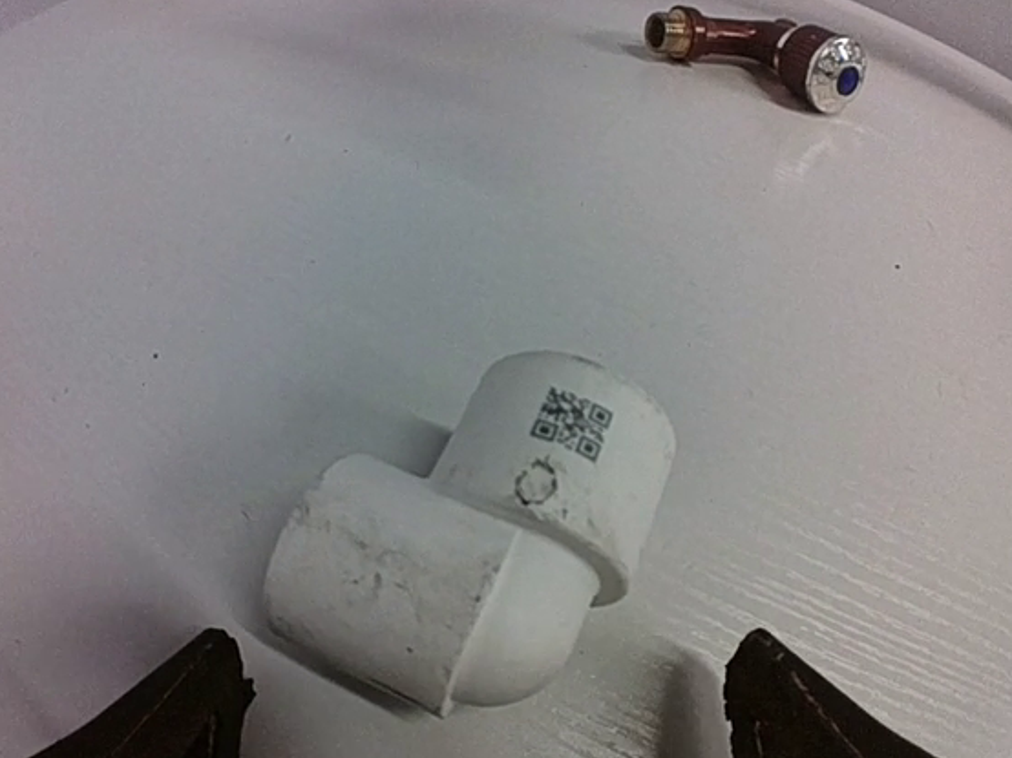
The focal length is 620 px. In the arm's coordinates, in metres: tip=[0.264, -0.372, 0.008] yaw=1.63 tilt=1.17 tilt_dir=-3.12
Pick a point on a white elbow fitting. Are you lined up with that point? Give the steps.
White elbow fitting: at (470, 525)
Spot straight below the gripper: (494, 665)
Offset right in the image ≈ -0.005 m
Offset up in the image ≈ 0.014 m
Image right, in the arm's axes = (cos(yaw), sin(yaw)) = (cos(1.63), sin(1.63)) = (-0.059, 0.998)
Image up, in the arm's axes = (-sin(yaw), cos(yaw)) = (-0.998, -0.059)
Move = offset right × image right + offset up × image up = -0.005 × (-0.059, 0.998) + 0.014 × (-0.998, -0.059) = (-0.014, -0.006) m
Goal = tip + move = (0.264, -0.372) + (-0.014, -0.006) = (0.250, -0.378) m
Distance to move = √((-0.014)² + (-0.006)²) = 0.015 m
Lined up (within 0.02 m)? 0.015 < 0.02, so yes
